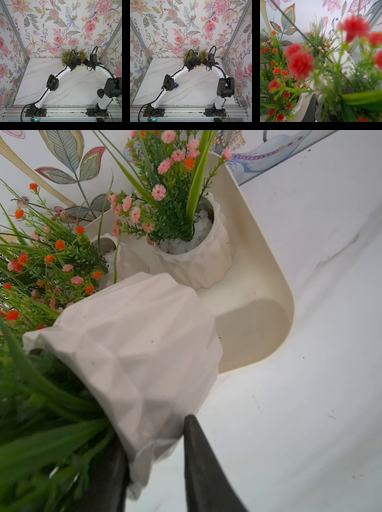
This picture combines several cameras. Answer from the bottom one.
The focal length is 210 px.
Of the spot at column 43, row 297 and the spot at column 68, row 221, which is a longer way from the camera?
The spot at column 68, row 221
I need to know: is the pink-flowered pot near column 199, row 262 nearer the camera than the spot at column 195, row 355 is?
No
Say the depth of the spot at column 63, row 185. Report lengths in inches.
9.8 inches
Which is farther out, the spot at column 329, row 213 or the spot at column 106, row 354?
The spot at column 329, row 213
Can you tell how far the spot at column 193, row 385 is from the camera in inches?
4.1 inches
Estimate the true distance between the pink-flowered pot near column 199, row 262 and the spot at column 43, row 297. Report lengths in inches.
6.6 inches
